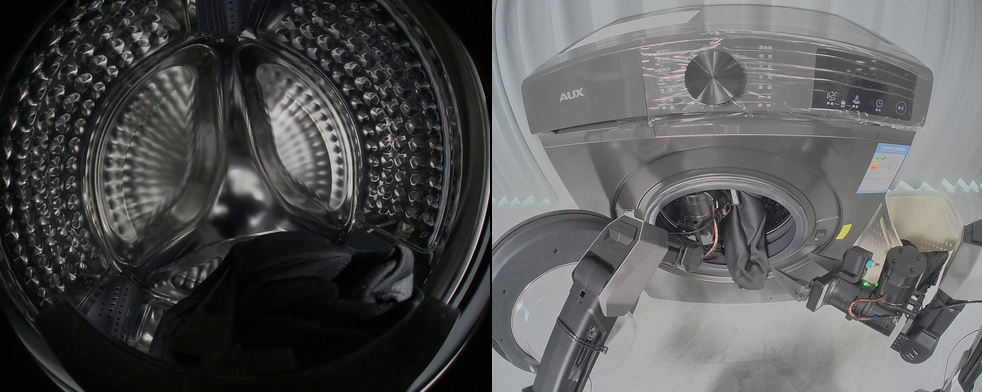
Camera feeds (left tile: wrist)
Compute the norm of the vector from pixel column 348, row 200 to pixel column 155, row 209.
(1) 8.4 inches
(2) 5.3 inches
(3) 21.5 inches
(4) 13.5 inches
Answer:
4
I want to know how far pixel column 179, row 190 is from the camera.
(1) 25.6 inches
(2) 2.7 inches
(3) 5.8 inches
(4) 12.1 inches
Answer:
3
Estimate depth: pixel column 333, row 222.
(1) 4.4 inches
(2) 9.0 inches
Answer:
2
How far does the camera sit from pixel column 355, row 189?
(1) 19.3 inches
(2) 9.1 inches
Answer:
2
